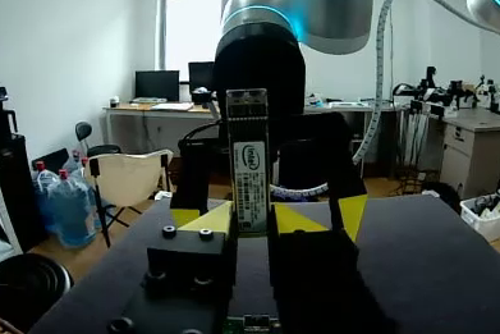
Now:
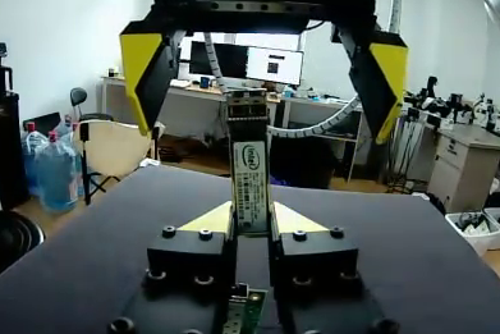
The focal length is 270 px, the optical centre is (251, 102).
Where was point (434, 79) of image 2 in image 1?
[432, 69]
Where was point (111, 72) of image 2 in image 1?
[113, 102]
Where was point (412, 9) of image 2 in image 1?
[402, 5]
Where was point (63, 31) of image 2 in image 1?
[61, 68]
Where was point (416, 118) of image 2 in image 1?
[419, 110]
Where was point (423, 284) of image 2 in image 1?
[435, 281]
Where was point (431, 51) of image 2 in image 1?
[426, 42]
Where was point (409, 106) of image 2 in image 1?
[411, 99]
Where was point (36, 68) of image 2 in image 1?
[39, 108]
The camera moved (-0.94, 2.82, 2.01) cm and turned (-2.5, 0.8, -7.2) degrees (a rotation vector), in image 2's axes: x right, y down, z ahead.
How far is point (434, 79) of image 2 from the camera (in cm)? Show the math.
Same point in image 1: (432, 69)
Lens distortion: too large to triangulate
Estimated depth ≈ 186.3 cm
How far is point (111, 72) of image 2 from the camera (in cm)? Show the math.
Same point in image 1: (113, 102)
Lens distortion: too large to triangulate
Estimated depth ≈ 251.1 cm
